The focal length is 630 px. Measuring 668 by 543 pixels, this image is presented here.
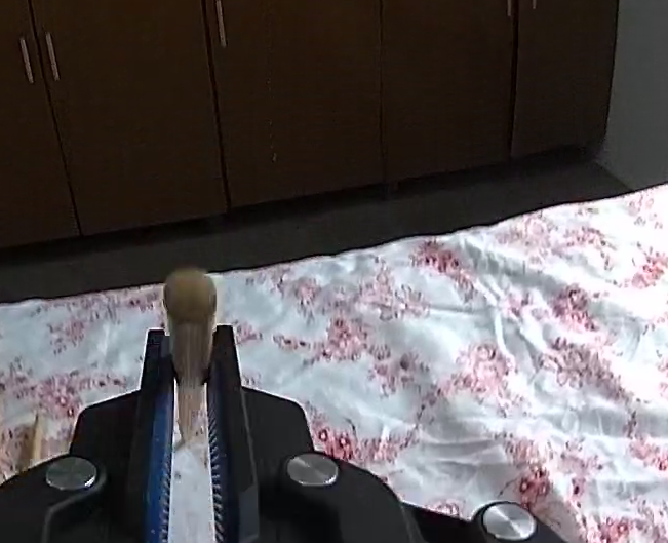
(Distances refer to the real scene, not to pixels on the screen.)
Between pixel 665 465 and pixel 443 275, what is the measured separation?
0.209 meters

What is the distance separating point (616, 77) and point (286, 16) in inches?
40.93

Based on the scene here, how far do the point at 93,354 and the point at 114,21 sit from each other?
109.9 centimetres

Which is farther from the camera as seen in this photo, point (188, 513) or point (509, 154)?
point (509, 154)

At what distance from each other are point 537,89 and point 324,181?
0.657 metres

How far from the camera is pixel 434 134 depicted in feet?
5.417

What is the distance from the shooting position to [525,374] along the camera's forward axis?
0.366 m

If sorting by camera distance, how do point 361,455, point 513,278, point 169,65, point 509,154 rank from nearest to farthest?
point 361,455, point 513,278, point 169,65, point 509,154

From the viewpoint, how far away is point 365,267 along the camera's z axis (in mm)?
453

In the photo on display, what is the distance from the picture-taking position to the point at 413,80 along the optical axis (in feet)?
5.049

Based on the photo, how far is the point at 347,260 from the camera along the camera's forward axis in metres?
0.462

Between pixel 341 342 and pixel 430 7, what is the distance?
1.266 m

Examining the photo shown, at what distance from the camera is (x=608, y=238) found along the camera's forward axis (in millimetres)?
478

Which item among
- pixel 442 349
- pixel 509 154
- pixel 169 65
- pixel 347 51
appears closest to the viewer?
pixel 442 349

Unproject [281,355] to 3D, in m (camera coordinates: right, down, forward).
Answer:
(-0.030, 0.051, 0.379)

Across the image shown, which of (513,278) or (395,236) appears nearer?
(513,278)

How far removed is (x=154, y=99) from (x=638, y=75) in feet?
4.403

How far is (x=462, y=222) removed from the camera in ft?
5.410

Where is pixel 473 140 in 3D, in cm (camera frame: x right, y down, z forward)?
(39.3, -34.8, 169.9)

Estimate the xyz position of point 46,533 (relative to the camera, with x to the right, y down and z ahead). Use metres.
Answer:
(-0.031, 0.032, 0.064)

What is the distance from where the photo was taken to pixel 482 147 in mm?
1722

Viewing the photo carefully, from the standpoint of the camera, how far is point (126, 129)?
139.3cm

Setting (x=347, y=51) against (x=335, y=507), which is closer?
(x=335, y=507)
